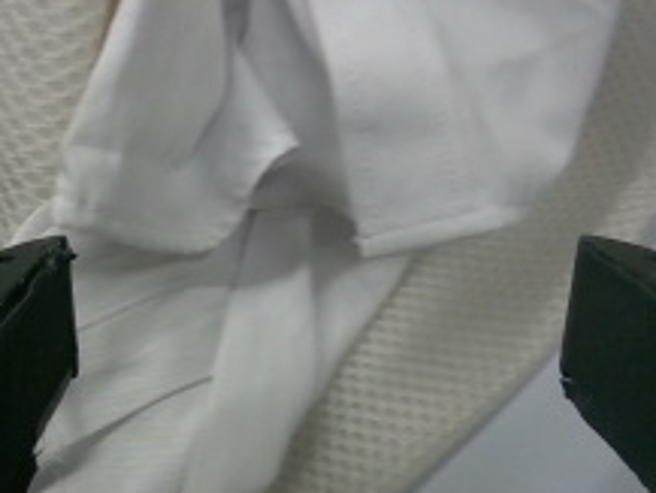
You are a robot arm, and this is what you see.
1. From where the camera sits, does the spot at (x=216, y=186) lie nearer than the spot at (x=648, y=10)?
yes
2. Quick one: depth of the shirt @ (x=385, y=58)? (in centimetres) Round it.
14 cm
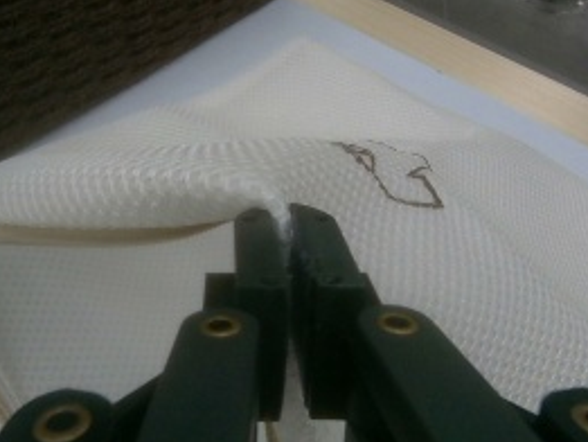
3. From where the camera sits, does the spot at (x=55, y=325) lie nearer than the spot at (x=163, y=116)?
yes
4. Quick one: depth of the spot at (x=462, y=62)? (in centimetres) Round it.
40 cm
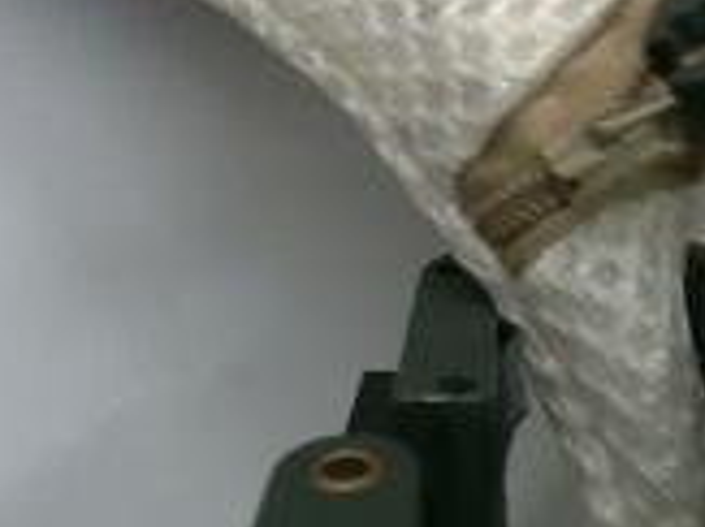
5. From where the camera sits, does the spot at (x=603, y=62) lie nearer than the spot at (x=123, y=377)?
yes
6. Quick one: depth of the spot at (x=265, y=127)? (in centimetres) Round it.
18 cm
